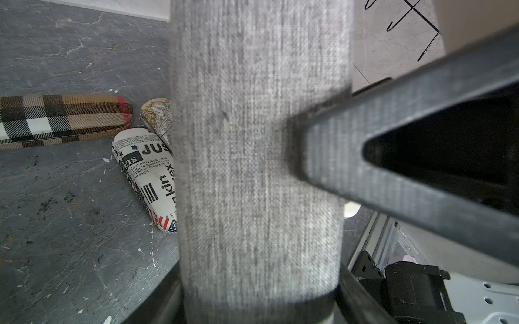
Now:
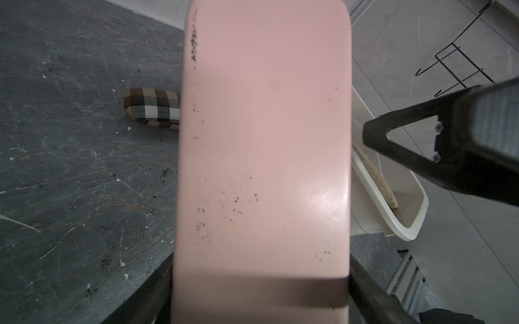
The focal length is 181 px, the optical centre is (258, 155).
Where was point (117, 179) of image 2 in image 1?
out of view
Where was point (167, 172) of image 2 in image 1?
[50, 204]
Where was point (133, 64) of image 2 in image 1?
out of view
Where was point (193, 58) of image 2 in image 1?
moved
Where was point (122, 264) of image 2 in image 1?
out of view
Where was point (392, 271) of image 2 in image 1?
[362, 226]
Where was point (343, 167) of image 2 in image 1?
moved
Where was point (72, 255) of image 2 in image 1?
out of view
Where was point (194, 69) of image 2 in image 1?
moved
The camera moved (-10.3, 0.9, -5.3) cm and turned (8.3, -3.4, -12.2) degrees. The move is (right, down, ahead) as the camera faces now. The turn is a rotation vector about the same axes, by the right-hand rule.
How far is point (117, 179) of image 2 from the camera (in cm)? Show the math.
Same point in image 1: out of view, so can't triangulate
Depth by eye ≈ 23.4 cm
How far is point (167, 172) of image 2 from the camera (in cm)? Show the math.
Same point in image 1: (50, 204)
Lens distortion: small
Without the rotation = (50, 204) rotated by (-8.3, 3.4, 12.2) degrees = (59, 185)
Parallax in x = 59 - 167 = -108 px
Pixels from centre = 59 - 258 = -199 px
Depth = (focal length × move right - pixels from centre × move ahead) / parallax = (181 × (-10.3) - (-199) × (-5.3)) / (-108) = (-1864.3 - 1054.7) / (-108) = -2919 / (-108) = 27.0 cm
